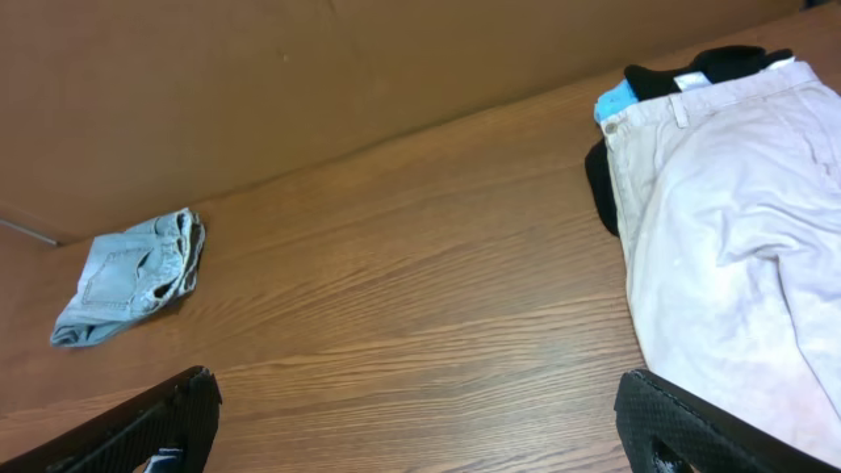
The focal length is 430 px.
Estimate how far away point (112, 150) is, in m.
0.74
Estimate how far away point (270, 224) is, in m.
0.79
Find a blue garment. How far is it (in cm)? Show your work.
Location: (618, 99)
Edges: (594, 110), (632, 89)
Size in the image = √((632 - 594)² + (110 - 89)²) = 43 px
Real size ≈ 6.1 cm
Depth = focal length × real size / size in the image = 430 × 6.1 / 43 = 61.0 cm
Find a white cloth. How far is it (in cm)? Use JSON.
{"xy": [726, 149], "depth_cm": 50.9}
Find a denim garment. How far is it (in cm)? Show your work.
Location: (138, 273)
Edges: (67, 306), (204, 234)
Size in the image = √((204 - 67)² + (306 - 234)²) = 155 px
Real size ≈ 27.5 cm
Depth = focal length × real size / size in the image = 430 × 27.5 / 155 = 76.3 cm
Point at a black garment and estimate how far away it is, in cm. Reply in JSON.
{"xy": [728, 63], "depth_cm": 59.0}
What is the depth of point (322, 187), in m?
0.79
